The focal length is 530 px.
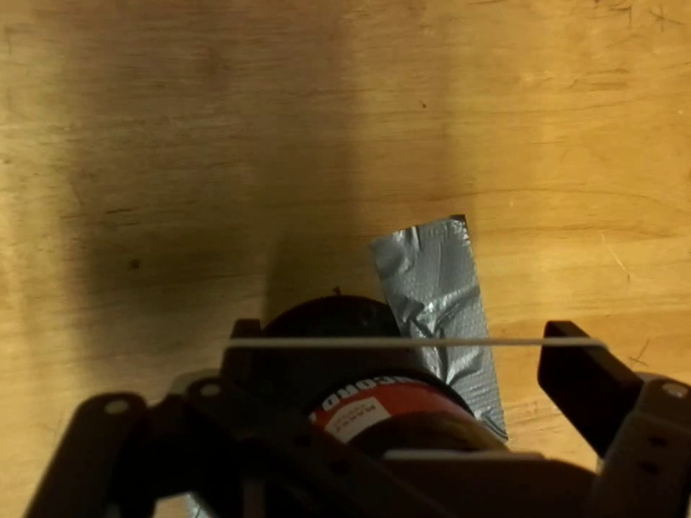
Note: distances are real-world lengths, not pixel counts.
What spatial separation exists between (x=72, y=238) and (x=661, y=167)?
0.951ft

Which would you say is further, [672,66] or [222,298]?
[672,66]

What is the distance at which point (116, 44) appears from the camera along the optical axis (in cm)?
21.1

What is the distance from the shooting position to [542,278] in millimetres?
278

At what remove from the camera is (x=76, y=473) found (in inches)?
3.27

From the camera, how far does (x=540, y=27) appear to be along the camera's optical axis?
0.259m

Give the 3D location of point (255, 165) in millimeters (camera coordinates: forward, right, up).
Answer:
(232, -40, 41)

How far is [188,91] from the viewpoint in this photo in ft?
0.724

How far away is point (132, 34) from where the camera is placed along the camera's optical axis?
0.696ft

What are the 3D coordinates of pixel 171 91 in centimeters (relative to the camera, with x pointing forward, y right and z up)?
(21.9, -7.4, 7.1)

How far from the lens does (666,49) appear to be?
0.279 meters

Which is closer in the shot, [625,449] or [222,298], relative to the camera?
[625,449]

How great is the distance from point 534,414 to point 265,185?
186 millimetres

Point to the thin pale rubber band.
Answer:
(517, 342)

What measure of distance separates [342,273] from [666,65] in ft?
0.637

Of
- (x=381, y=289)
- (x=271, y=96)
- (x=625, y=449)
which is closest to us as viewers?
(x=625, y=449)

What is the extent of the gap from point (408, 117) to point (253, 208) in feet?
0.273

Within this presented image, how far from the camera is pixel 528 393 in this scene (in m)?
0.286
